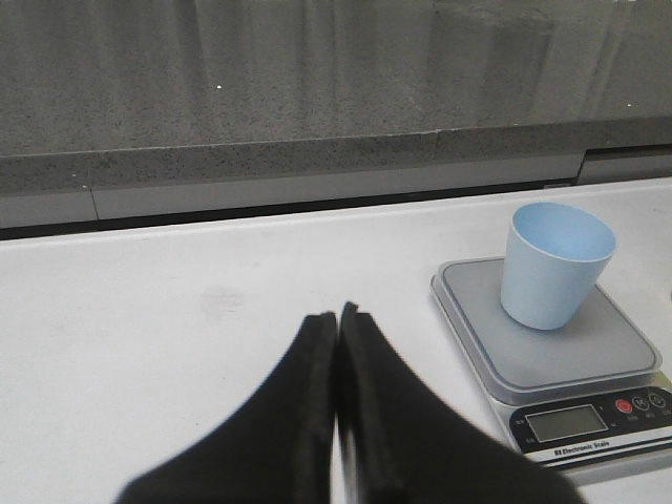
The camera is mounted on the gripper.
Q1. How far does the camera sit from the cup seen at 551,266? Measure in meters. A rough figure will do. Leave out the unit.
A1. 0.37

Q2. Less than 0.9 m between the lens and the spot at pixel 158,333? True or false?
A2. true

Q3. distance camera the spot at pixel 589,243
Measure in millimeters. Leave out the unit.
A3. 397

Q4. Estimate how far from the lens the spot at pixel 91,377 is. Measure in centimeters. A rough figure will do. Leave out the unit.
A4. 41

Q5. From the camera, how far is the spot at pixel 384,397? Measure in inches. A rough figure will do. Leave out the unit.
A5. 3

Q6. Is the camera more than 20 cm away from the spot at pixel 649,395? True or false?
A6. true

